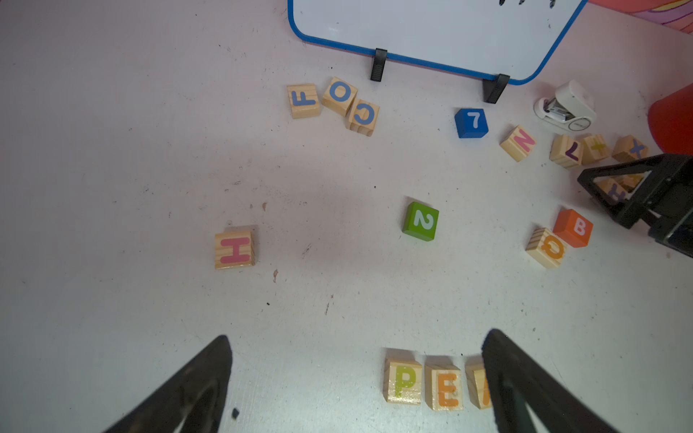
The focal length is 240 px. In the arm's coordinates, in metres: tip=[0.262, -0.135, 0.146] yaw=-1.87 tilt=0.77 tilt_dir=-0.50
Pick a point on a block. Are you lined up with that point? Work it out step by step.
Block: pixel (234, 254)
Spot straight below the gripper: (319, 315)
Error right in the picture ≈ -0.076 m
Error up in the picture ≈ 0.049 m
Picture right, in the arm's axes = (cos(yaw), sin(yaw)) = (cos(-1.87), sin(-1.87)) = (-0.295, -0.956)
Picture up, in the arm's axes = (-sin(yaw), cos(yaw)) = (0.956, -0.295)
Move = error right × picture right + error up × picture up = -0.076 × (-0.295, -0.956) + 0.049 × (0.956, -0.295) = (0.069, 0.058) m
Target = tip + move = (0.262, -0.135) + (0.069, 0.058) = (0.331, -0.077) m
Distance to move = √(0.069² + 0.058²) = 0.090 m
Lined up (within 0.02 m)? 0.090 ≥ 0.02, so no
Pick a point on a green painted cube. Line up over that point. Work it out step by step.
Green painted cube: pixel (422, 215)
Spot straight below the gripper: (319, 315)
Error right in the picture ≈ 0.100 m
Error up in the picture ≈ 0.087 m
Picture right, in the arm's axes = (cos(yaw), sin(yaw)) = (cos(-1.87), sin(-1.87)) = (-0.295, -0.956)
Picture up, in the arm's axes = (-sin(yaw), cos(yaw)) = (0.956, -0.295)
Move = error right × picture right + error up × picture up = 0.100 × (-0.295, -0.956) + 0.087 × (0.956, -0.295) = (0.054, -0.121) m
Target = tip + move = (0.262, -0.135) + (0.054, -0.121) = (0.316, -0.256) m
Distance to move = √(0.054² + (-0.121)²) = 0.133 m
Lined up before moving (within 0.02 m)? 0.133 ≥ 0.02, so no
